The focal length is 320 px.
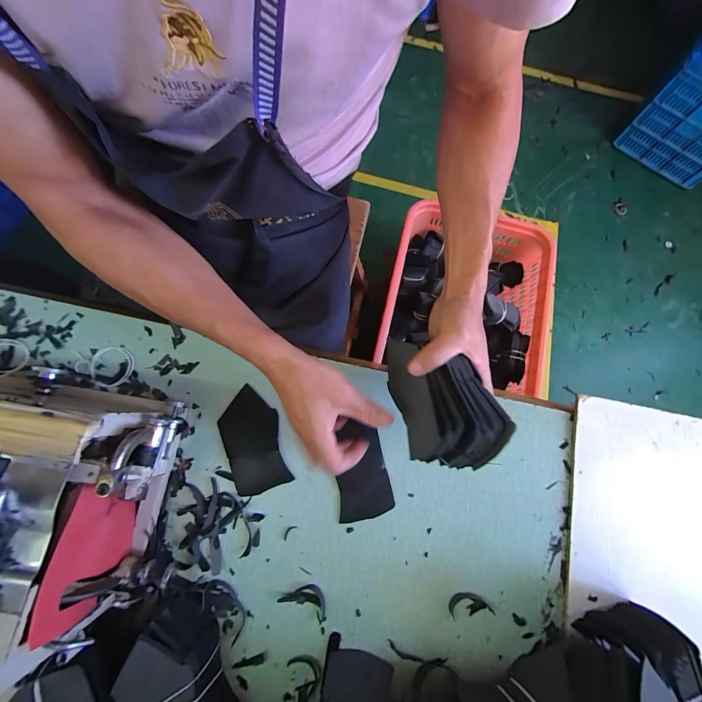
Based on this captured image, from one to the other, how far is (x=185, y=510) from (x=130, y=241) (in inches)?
12.97

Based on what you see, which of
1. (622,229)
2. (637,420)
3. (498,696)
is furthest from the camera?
(622,229)

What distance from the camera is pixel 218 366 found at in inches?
17.60

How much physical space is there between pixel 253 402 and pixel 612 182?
202.5 centimetres

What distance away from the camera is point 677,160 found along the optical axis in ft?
4.851

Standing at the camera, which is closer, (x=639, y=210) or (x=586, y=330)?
(x=586, y=330)

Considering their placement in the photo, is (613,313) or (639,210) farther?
(639,210)

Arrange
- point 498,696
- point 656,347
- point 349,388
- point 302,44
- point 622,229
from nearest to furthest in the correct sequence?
point 302,44
point 349,388
point 498,696
point 656,347
point 622,229

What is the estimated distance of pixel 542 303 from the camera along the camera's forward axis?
3.163 ft

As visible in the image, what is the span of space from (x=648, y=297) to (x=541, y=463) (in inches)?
57.54

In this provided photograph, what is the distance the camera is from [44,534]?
27.7 cm

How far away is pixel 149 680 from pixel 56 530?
0.646 ft

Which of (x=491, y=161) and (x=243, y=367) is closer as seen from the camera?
(x=491, y=161)

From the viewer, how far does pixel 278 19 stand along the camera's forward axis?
0.491ft

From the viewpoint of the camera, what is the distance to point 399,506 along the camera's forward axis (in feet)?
1.356

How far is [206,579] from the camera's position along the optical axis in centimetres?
39.1

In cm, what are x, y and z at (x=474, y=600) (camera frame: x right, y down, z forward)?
(15.4, 31.1, 39.4)

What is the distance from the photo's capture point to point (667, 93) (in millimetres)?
1349

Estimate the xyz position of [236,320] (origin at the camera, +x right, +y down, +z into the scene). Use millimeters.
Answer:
(-110, -29, 301)

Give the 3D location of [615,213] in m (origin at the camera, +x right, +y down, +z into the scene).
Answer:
(1.264, -0.657, 1.512)

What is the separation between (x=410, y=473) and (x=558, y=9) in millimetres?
439

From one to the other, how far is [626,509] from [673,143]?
191.8 centimetres

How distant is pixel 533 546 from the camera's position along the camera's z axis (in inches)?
16.05
